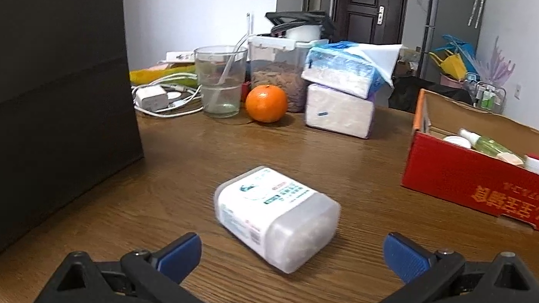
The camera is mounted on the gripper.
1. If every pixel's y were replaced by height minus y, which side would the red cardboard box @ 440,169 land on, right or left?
right
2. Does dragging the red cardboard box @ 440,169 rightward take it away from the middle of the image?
yes
